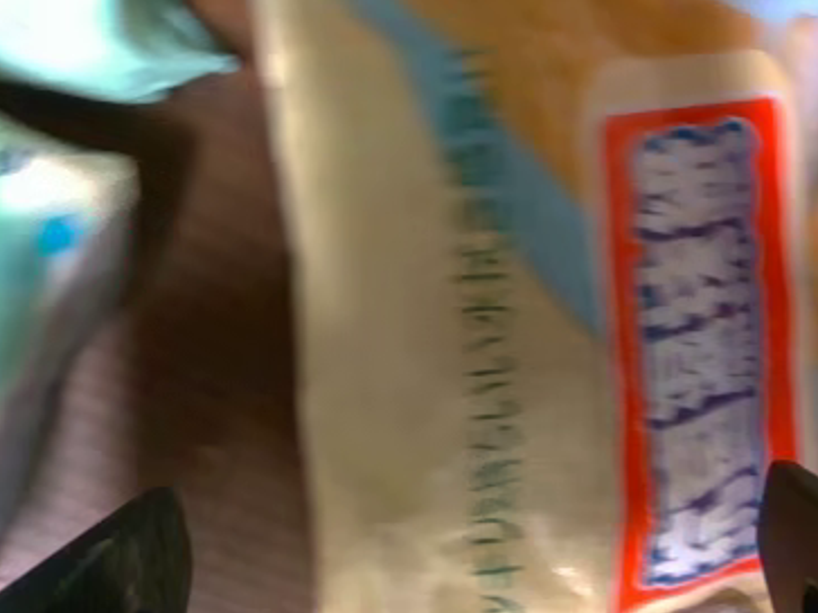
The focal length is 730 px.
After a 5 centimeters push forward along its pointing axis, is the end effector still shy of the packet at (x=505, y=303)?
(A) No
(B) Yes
A
